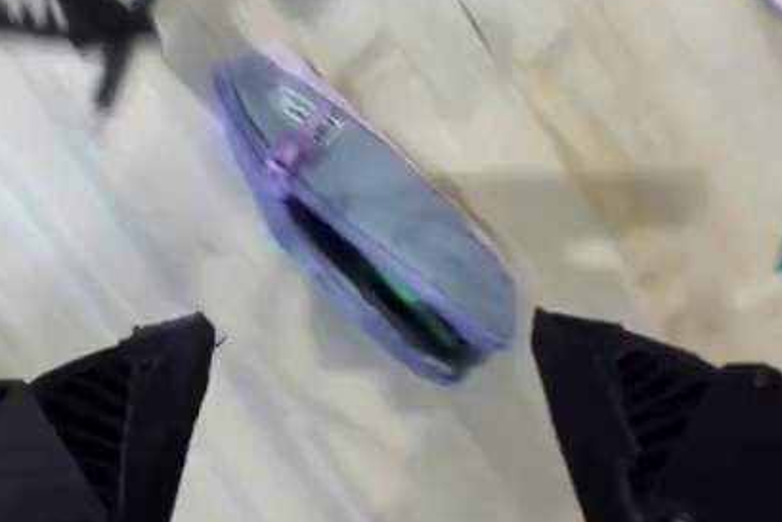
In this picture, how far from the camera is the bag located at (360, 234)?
The bag located at (360, 234) sits about 0.342m away.
